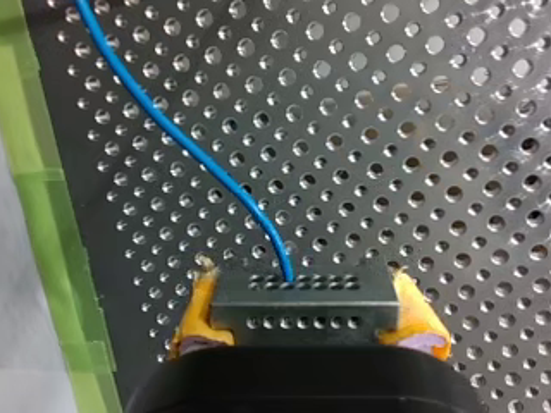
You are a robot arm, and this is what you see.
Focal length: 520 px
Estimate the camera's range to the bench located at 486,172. 27.8 cm
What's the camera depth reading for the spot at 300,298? 11.2 cm
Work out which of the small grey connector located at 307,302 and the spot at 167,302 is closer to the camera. the small grey connector located at 307,302
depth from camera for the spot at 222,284 11.8 cm
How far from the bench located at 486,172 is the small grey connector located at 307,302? 20.3 cm
